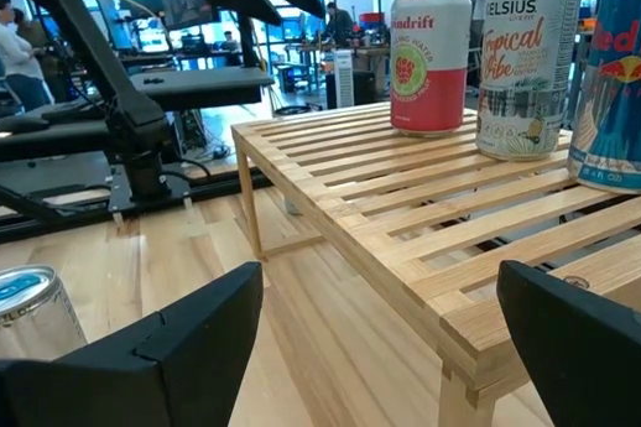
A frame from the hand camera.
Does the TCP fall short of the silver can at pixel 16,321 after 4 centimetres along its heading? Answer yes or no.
Yes.
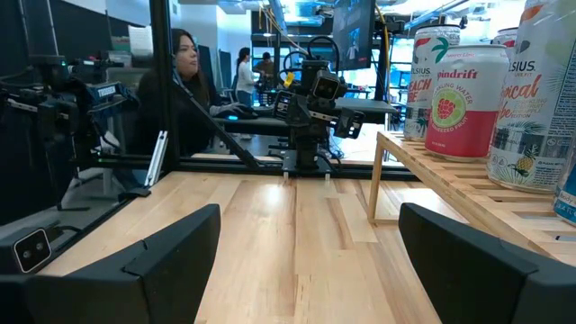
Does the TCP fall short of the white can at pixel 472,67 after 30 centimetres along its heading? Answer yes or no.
No.
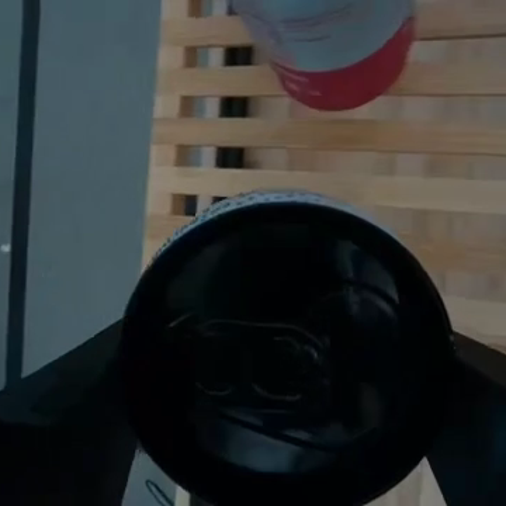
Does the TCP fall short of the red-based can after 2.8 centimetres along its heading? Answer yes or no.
Yes.
